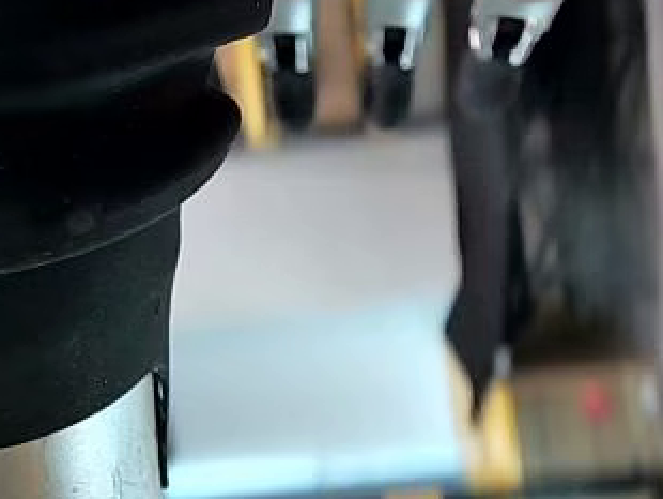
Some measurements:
distant one of the spot at pixel [56, 345], the spot at pixel [537, 16]: The spot at pixel [537, 16]
Distance (the spot at pixel [537, 16], the spot at pixel [120, 315]): 12cm
the spot at pixel [56, 345] distance from the spot at pixel [54, 489]: 2cm
the spot at pixel [26, 380] z distance from camera: 7cm
range to the spot at pixel [39, 360]: 7cm
